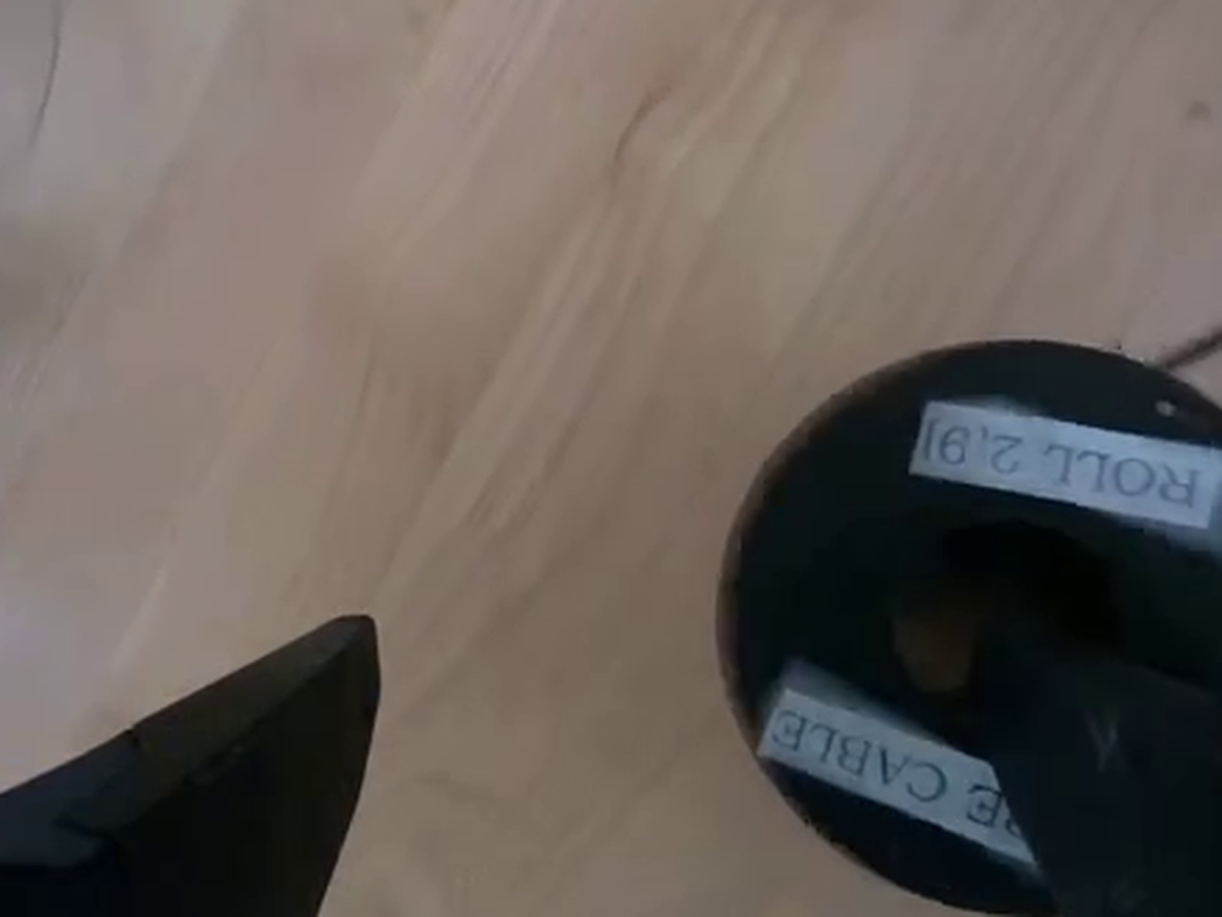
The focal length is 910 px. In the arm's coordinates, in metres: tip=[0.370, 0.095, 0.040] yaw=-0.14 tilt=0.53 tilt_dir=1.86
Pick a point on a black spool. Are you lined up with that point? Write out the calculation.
Black spool: pixel (823, 574)
Going straight down, the gripper lands at: (711, 650)
Gap right in the picture ≈ 0.018 m
Gap up in the picture ≈ 0.011 m
Picture right, in the arm's axes = (cos(yaw), sin(yaw)) = (cos(-0.14), sin(-0.14)) = (0.990, -0.140)
Picture up, in the arm's axes = (-sin(yaw), cos(yaw)) = (0.140, 0.990)
Move = gap right × picture right + gap up × picture up = 0.018 × (0.990, -0.140) + 0.011 × (0.140, 0.990) = (0.019, 0.008) m
New position = tip + move = (0.370, 0.095) + (0.019, 0.008) = (0.389, 0.103) m
Distance to move = √(0.019² + 0.008²) = 0.021 m
Lined up (within 0.02 m)? 0.021 ≥ 0.02, so no
